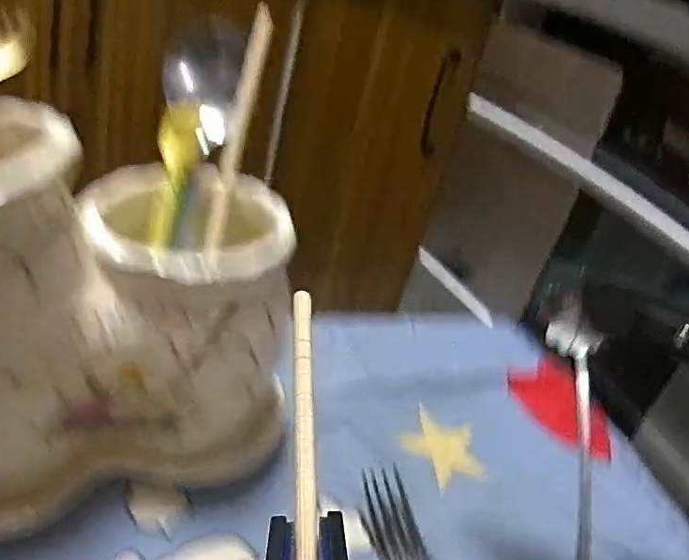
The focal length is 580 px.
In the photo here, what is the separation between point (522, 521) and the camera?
0.898 feet

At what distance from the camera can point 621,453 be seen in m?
0.337

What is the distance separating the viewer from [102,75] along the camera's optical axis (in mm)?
903

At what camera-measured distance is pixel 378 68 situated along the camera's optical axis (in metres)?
0.847

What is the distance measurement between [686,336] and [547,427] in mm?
203

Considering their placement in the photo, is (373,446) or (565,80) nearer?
(373,446)

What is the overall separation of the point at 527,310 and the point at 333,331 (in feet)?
1.193

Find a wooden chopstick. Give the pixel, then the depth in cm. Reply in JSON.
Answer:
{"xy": [306, 431], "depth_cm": 13.9}

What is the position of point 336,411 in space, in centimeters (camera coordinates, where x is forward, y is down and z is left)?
(30.6, 7.0, 0.4)

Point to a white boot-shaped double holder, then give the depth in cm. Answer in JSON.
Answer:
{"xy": [48, 338], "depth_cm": 16.4}

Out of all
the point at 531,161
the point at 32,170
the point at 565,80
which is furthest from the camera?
the point at 531,161

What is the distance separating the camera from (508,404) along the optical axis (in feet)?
1.150

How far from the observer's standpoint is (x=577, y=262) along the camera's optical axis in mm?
589

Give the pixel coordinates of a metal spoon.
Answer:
(582, 469)

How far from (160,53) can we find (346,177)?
40.2 cm

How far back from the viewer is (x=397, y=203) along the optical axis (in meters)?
0.845

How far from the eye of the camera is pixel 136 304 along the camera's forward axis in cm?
18.8

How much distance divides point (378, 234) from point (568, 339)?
27.68 inches

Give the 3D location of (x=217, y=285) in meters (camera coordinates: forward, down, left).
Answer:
(0.190, 0.001, 0.042)

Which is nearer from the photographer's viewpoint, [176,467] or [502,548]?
[176,467]

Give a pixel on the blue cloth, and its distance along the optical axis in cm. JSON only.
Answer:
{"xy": [498, 525], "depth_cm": 26.9}
